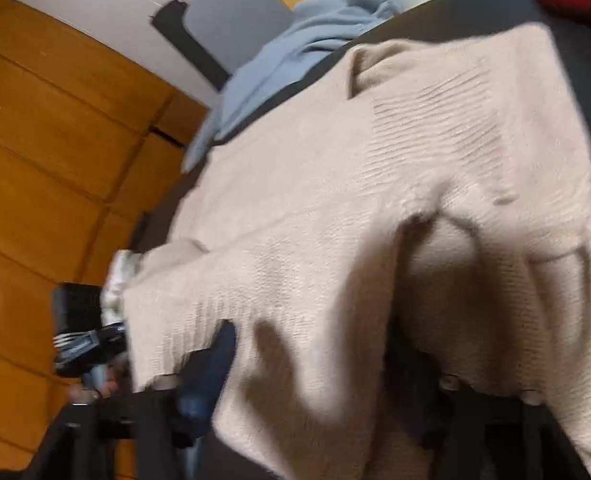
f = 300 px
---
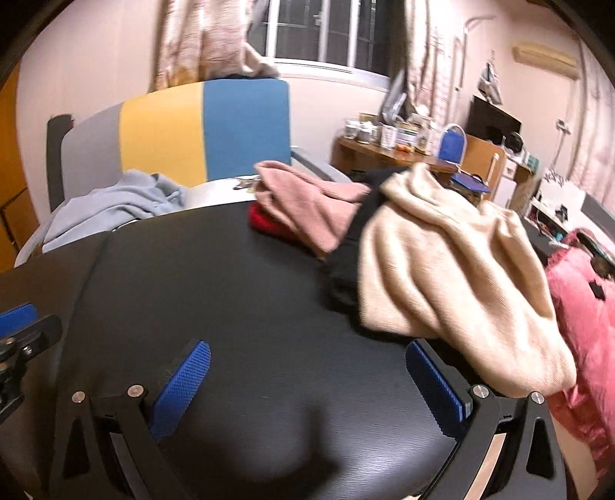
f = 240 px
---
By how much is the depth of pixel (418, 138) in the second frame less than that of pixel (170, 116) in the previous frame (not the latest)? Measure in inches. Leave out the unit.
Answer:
9.4
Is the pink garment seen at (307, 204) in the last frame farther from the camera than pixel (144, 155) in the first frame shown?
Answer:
no
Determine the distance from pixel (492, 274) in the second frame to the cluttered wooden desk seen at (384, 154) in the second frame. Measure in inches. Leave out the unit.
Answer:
37.8
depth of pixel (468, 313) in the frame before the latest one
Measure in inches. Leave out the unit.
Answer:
3.4
